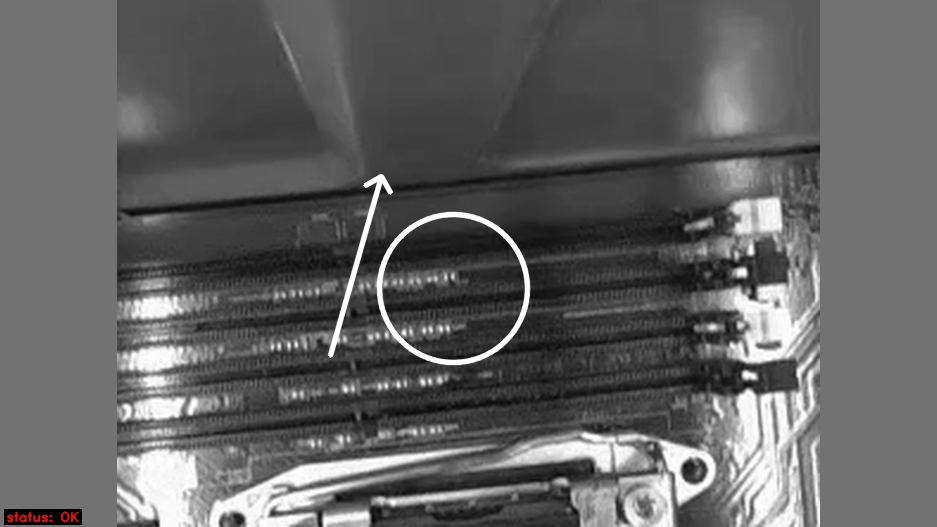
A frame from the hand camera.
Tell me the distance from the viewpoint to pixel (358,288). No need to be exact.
19 centimetres
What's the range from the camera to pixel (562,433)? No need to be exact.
19 centimetres
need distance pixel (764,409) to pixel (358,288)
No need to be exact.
9 centimetres
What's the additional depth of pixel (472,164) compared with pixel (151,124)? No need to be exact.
4 centimetres
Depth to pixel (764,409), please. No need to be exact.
20 centimetres
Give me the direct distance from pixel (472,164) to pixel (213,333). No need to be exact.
6 centimetres
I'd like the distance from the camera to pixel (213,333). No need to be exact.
19 centimetres
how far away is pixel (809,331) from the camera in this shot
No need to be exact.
20 centimetres
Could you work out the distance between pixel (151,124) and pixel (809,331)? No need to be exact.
14 centimetres
